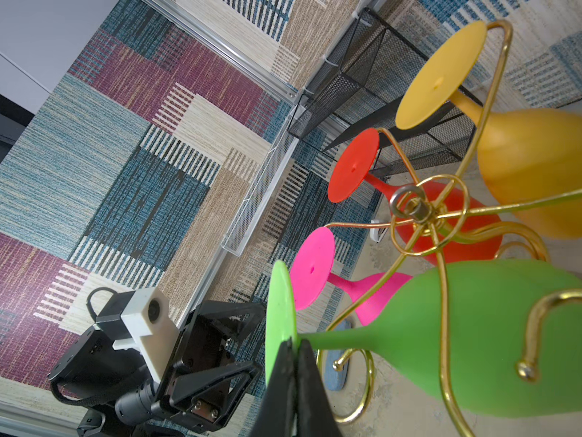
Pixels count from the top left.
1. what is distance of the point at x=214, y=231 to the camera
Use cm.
73.4cm
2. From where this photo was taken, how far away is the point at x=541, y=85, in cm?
43.8cm
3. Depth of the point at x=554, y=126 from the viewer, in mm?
174mm
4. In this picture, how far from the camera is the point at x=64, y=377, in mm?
242mm
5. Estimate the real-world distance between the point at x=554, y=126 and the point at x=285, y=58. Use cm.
64.5cm
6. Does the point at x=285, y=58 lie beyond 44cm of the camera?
yes
